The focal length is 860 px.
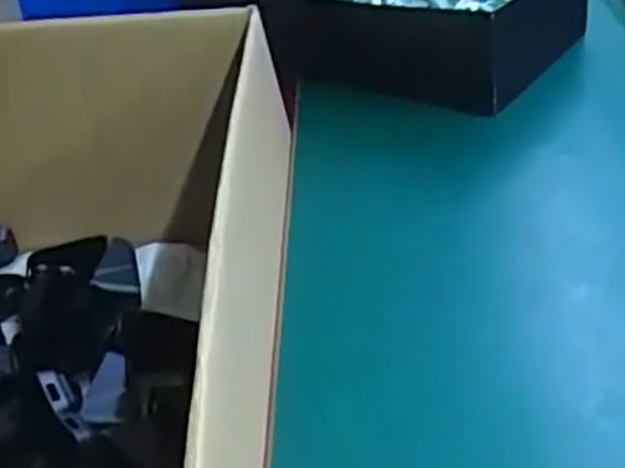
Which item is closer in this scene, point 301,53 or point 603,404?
point 603,404

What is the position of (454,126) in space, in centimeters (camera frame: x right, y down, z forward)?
(11.1, -8.3, 67.2)

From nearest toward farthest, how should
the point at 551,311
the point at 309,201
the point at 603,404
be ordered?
1. the point at 603,404
2. the point at 551,311
3. the point at 309,201

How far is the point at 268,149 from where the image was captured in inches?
26.63

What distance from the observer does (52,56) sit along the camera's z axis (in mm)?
689

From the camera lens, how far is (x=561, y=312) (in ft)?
1.582

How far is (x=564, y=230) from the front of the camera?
53.8cm

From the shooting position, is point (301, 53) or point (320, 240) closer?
point (320, 240)

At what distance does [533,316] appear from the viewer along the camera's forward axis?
0.490 m

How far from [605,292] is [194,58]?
36.4cm

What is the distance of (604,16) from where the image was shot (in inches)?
35.59

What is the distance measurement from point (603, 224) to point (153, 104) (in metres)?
0.379

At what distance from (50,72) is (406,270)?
0.337 meters

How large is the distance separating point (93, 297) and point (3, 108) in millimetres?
191

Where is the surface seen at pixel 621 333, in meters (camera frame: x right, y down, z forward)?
(0.164, 0.053, 0.450)

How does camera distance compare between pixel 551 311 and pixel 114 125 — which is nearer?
pixel 551 311

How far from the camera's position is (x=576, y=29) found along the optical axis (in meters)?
0.785

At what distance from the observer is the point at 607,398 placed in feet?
1.383

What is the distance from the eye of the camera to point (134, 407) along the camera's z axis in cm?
60.5

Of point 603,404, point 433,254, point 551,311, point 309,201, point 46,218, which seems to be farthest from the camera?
point 46,218

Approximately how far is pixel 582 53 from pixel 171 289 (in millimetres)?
425

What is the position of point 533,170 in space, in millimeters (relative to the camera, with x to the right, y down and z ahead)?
(158, -46, 614)

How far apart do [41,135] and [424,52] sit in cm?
33.6
